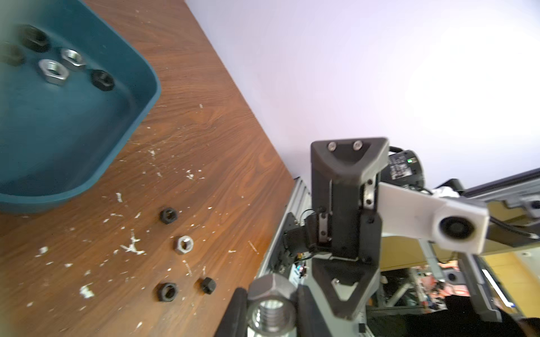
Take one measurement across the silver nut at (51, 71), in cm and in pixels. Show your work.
Actual size ≈ 2.8 cm
Edge pixels: (46, 80), (57, 62)
Apparent size = √((57 − 46)² + (80 − 62)²) = 21 px
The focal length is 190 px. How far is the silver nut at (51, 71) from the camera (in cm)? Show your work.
Distance = focal length × actual size / apparent size = 190 × 2.8 / 21 = 25.3 cm
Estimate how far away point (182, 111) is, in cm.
39.9
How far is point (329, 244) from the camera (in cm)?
22.2
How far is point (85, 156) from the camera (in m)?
0.24
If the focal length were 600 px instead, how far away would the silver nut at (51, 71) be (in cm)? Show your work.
Distance = focal length × actual size / apparent size = 600 × 2.8 / 21 = 80.0 cm
